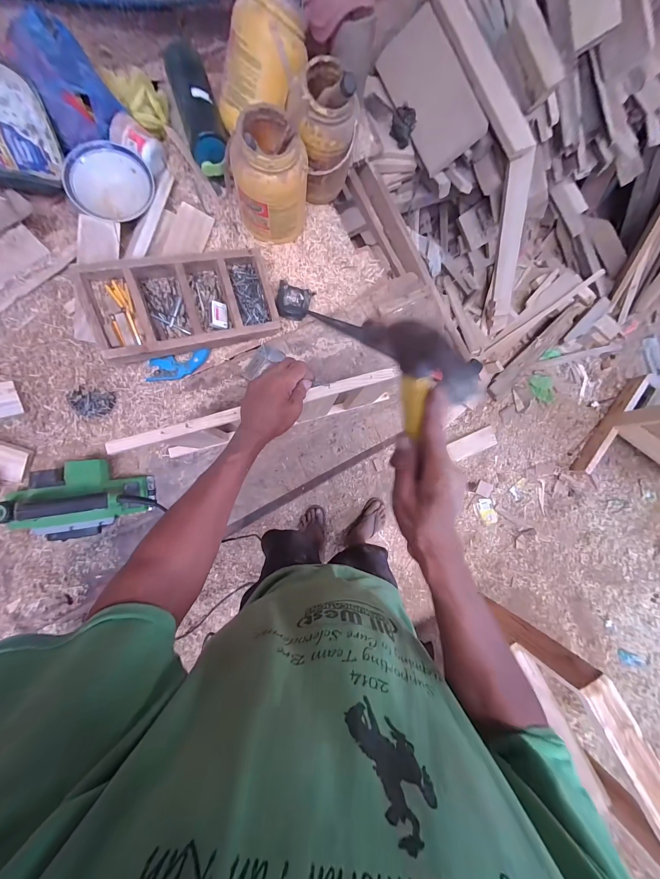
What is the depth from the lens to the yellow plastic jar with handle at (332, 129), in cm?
66.0
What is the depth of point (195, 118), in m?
0.620
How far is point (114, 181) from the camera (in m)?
0.602
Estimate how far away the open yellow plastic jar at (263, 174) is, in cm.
64.2
